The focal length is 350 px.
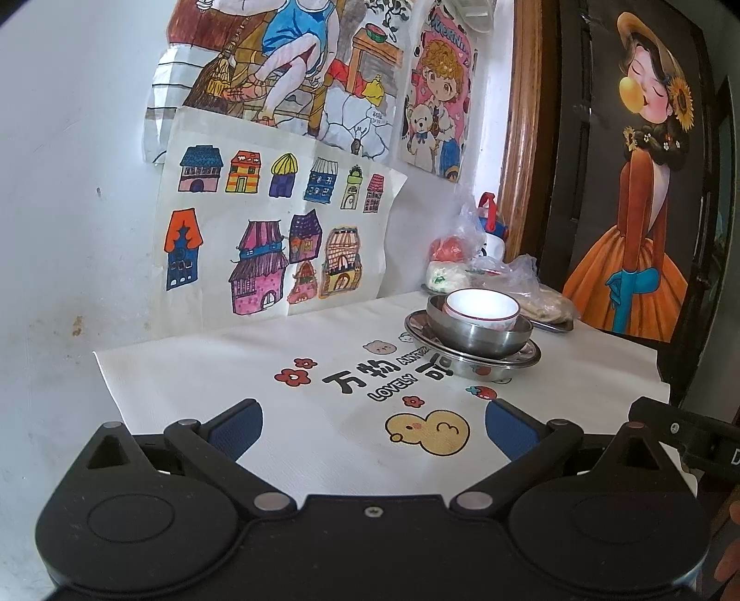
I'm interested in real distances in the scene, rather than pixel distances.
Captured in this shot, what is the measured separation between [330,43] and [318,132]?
0.434ft

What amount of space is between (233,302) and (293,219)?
0.125 meters

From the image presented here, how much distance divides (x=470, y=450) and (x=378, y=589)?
219 mm

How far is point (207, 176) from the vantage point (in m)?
0.302

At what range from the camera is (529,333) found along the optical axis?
0.352m

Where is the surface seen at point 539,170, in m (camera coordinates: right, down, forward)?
(0.424, -0.377, 0.749)

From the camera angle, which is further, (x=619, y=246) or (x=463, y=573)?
(x=619, y=246)

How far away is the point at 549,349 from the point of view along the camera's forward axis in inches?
18.82

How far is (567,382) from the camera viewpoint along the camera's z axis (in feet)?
1.230

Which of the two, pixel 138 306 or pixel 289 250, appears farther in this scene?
pixel 289 250

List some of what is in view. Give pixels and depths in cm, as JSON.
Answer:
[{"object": "steel plate", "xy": [470, 360], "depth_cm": 32.7}, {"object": "white bowl", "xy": [481, 309], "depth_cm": 38.0}, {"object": "steel bowl", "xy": [479, 331], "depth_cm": 34.5}]

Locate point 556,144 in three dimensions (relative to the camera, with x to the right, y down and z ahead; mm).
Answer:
(542, -517, 825)

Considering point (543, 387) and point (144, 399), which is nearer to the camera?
point (144, 399)

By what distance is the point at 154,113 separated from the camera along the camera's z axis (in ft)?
0.753

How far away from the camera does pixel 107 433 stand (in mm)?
72

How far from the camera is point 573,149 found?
823mm

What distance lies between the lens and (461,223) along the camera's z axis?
697mm

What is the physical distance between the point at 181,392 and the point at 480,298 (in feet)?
1.101
